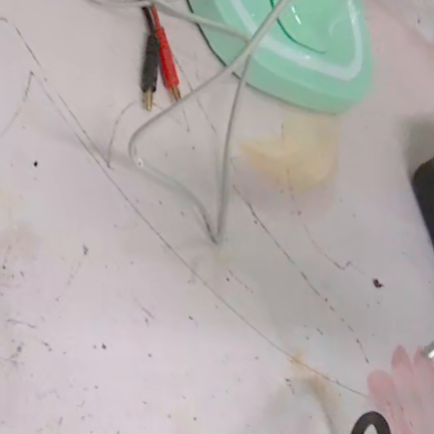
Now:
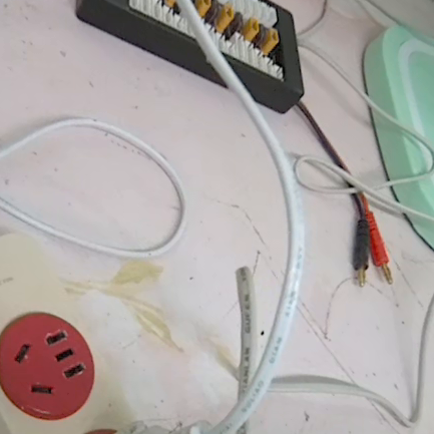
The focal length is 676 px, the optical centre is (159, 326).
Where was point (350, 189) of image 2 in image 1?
[141, 2]
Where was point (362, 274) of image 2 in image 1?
[150, 96]
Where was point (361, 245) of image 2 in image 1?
[150, 64]
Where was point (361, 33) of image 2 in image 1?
out of view
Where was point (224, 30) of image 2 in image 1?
out of view
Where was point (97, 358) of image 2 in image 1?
out of view
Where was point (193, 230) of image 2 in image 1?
out of view
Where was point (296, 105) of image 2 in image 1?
out of view
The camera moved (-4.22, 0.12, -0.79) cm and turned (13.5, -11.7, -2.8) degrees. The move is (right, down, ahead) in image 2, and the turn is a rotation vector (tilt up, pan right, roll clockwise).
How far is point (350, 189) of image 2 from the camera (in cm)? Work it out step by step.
Match in image 1: (141, 2)
Lens distortion: small, but non-square pixels can throw off triangulation
Estimated depth: about 42.0 cm
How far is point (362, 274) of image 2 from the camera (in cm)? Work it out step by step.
Match in image 1: (150, 96)
Lens distortion: small, but non-square pixels can throw off triangulation
Estimated depth: about 39.5 cm
